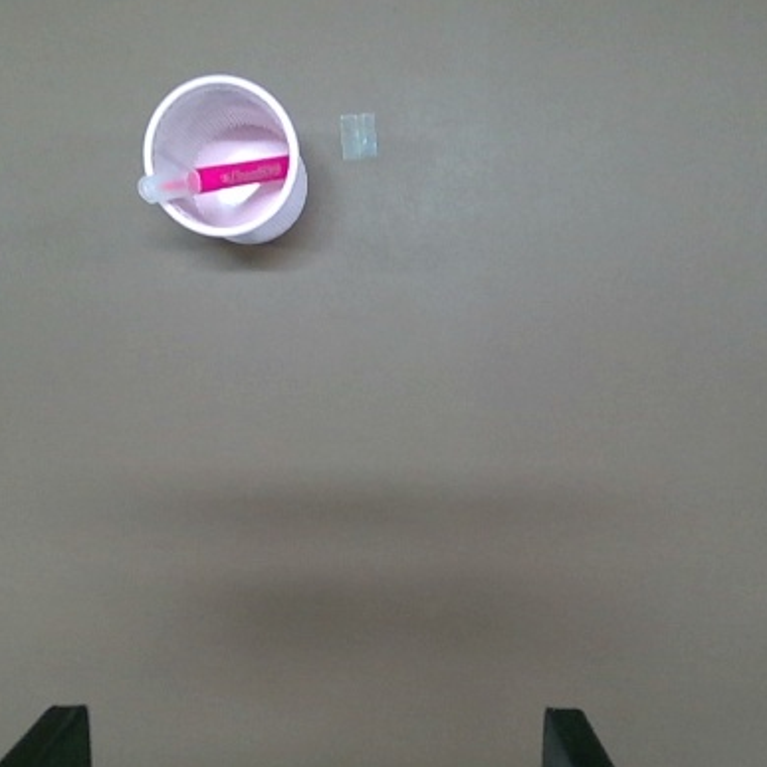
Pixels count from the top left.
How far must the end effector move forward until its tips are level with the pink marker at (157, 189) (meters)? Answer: 0.284
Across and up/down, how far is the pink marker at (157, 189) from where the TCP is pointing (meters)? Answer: 0.109 to the left; 0.177 up
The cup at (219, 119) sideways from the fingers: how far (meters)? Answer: 0.087 to the left
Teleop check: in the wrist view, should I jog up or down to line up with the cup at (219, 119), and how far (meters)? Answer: 0.235 up
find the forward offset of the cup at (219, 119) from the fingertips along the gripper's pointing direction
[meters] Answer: 0.351
